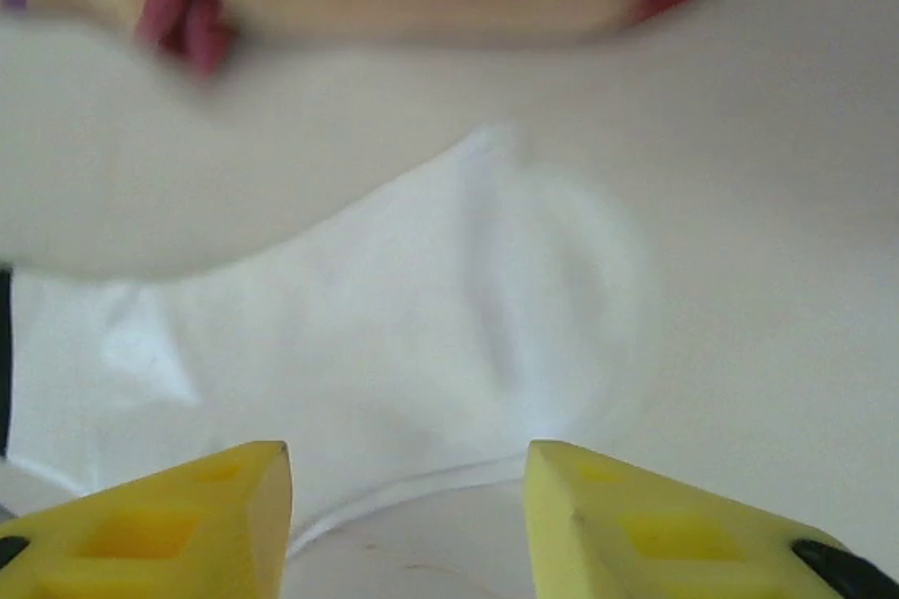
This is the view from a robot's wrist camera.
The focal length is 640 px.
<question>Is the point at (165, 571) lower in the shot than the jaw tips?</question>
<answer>yes</answer>
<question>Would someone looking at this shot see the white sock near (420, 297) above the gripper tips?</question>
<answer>yes</answer>
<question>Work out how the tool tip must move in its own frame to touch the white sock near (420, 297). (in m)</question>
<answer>right 0.004 metres, down 0.024 metres, forward 0.089 metres</answer>
